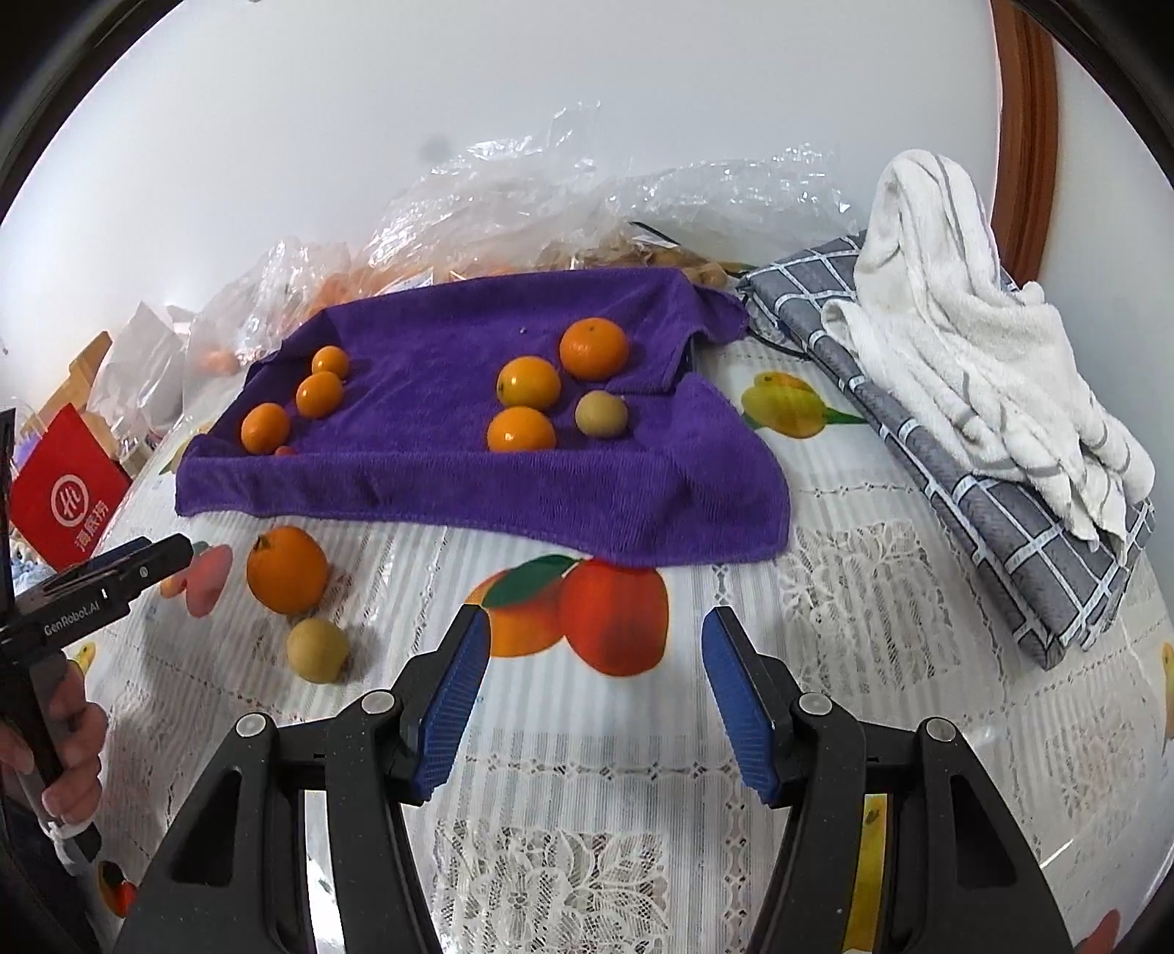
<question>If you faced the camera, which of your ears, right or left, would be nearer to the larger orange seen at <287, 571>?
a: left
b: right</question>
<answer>b</answer>
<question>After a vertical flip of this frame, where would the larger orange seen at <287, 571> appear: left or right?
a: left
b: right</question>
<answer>a</answer>
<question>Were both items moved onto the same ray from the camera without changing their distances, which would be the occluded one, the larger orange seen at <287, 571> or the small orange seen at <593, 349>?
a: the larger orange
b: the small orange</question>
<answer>b</answer>
